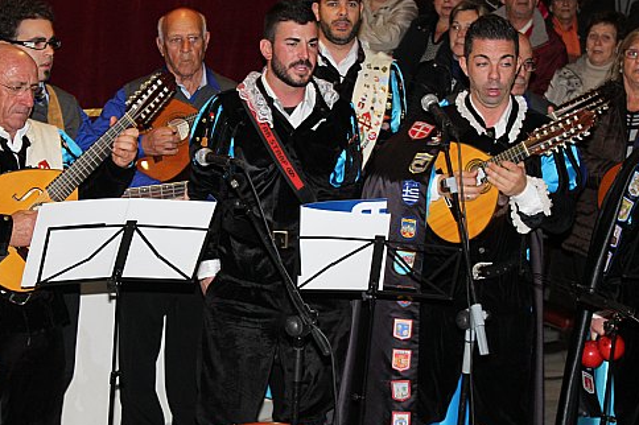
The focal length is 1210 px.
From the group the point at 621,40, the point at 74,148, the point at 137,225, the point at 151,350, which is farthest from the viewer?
the point at 621,40

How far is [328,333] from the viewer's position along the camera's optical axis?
5.30m

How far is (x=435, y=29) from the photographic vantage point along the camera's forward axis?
789 centimetres

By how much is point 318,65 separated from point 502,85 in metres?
1.26

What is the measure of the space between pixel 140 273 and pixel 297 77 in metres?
1.26

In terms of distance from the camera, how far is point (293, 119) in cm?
523

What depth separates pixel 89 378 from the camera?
20.1 ft

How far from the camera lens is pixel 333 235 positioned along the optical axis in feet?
14.4

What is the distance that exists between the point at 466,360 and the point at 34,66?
79.6 inches

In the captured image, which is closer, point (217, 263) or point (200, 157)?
point (200, 157)

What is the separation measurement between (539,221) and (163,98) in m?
1.66

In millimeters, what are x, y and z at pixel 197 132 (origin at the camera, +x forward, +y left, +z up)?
(5193, 526, 344)

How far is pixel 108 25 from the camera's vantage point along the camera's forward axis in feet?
21.7

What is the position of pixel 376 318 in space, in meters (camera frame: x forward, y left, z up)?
(5.24, -0.25, -0.46)

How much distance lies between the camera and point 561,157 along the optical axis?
5.09 metres

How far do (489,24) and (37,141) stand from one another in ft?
6.32

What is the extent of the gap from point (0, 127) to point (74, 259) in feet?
2.69

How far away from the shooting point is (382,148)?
5243 mm

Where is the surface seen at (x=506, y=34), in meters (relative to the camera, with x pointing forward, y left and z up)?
(5.05, -0.78, 0.74)

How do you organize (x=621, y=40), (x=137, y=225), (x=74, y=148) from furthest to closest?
1. (x=621, y=40)
2. (x=74, y=148)
3. (x=137, y=225)

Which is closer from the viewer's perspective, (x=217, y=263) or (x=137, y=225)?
(x=137, y=225)

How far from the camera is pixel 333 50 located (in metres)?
6.29
